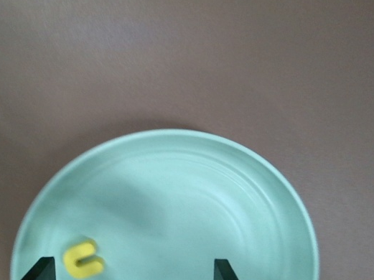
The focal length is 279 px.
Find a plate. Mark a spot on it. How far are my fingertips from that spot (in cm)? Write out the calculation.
Where the fingertips would meet: pixel (137, 266), depth ≈ 16.4 cm
Plate: pixel (211, 185), depth ≈ 19.2 cm
Forward = object depth - fingertip depth = 19.2 - 16.4 = 2.8 cm
Right of the fingertips ≈ 4.9 cm
Down from the fingertips ≈ -4.5 cm
Straight-line distance = √(forward² + right² + down²) = √(2.8² + 4.9² + (-4.5)²) = 7.2 cm
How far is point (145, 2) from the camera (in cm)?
17.8
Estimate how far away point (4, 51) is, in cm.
17.8
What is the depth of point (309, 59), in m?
0.190
